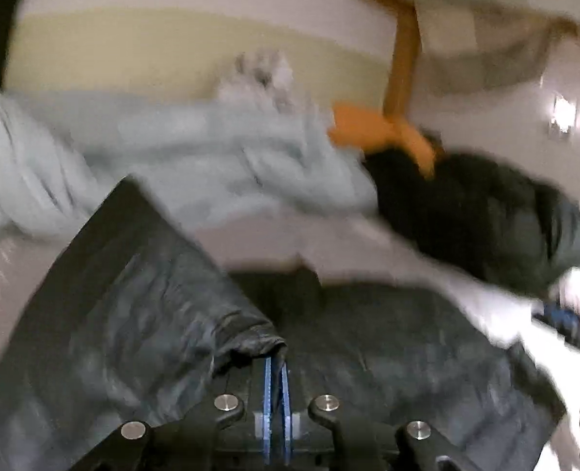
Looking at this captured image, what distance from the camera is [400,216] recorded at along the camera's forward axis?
69.4 cm

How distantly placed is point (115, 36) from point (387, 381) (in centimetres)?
98.9

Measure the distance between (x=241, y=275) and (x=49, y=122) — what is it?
0.513 metres

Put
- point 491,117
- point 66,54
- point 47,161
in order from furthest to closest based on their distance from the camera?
point 491,117, point 66,54, point 47,161

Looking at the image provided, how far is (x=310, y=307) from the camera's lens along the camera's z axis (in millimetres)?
349

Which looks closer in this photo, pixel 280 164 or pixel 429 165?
pixel 280 164

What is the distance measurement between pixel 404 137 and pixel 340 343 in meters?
0.884

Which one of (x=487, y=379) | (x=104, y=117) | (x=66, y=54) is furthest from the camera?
(x=66, y=54)

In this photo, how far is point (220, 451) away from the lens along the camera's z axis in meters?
0.054

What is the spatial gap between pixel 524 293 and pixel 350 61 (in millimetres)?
992

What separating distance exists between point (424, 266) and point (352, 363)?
380mm

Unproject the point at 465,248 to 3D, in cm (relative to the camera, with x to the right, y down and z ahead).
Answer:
(36.4, 1.8, 54.1)

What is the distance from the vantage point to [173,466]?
0.045 meters

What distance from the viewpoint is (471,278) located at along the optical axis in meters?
0.558

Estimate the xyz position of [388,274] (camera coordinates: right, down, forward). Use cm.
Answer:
(18.1, 6.9, 52.1)

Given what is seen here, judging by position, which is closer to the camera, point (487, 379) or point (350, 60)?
point (487, 379)

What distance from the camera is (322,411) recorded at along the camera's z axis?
67 millimetres

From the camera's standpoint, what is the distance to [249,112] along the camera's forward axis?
0.587 metres

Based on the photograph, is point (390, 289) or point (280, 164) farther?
point (280, 164)

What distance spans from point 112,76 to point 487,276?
1.064m

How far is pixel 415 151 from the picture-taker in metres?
0.929

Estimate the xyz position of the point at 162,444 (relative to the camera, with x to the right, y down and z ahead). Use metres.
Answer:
(-0.031, 0.051, 0.055)

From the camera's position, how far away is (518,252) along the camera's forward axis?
1.497 ft
